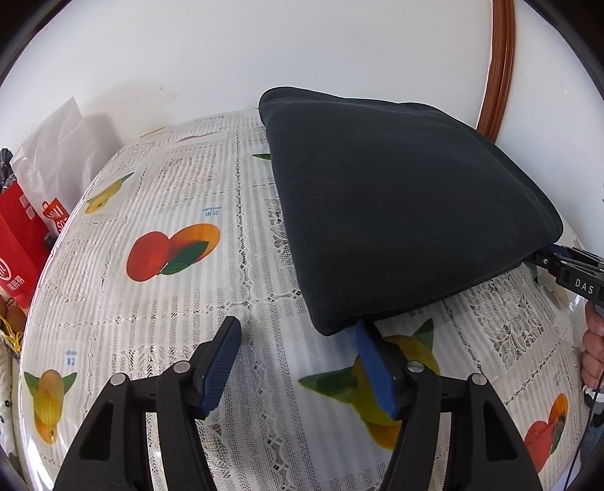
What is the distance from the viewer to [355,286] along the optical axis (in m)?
0.107

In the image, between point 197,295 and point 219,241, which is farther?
point 219,241

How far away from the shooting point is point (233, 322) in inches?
4.34

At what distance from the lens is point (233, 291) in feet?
0.461

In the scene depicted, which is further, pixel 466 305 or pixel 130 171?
pixel 130 171

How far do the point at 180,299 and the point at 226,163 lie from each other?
7.03 inches

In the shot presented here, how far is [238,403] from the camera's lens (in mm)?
98

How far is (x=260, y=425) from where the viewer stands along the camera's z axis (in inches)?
3.59

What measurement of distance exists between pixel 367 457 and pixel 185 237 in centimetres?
19.1

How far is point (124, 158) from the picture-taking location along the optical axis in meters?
0.283

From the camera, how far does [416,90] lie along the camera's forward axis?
1.334 feet

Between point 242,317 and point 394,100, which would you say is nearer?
point 242,317

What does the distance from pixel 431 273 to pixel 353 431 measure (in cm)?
9.0

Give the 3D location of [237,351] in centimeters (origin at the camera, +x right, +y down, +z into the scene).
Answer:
(-3.1, 4.4, 10.7)

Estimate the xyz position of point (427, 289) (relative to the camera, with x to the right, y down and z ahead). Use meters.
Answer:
(0.067, 0.014, 0.107)

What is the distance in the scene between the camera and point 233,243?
166 mm

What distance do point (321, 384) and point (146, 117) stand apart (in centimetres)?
54.1

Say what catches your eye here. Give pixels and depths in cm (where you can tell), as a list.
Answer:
- white wall (264,53)
- folded black garment (396,212): 12.7 cm
